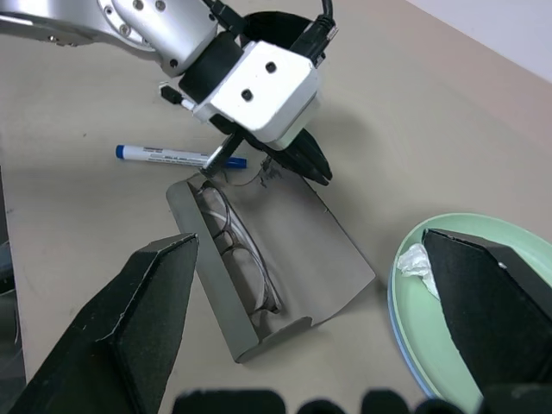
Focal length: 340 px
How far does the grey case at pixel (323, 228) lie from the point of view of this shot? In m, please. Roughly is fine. 0.29 m
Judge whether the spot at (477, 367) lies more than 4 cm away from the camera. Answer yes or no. yes
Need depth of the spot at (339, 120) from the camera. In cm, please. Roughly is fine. 41 cm
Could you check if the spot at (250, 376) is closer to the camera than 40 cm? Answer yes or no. yes
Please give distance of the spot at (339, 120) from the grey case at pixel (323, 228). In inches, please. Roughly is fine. 7 in
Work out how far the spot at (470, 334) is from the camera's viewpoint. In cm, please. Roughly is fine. 8 cm
